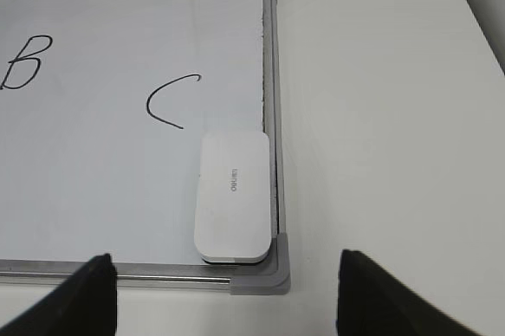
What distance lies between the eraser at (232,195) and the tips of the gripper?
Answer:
23.2 centimetres
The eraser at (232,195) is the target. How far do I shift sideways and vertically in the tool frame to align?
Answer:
1.0 centimetres right; 7.5 centimetres down
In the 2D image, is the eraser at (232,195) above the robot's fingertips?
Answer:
yes
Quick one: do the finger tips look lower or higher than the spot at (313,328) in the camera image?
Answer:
higher
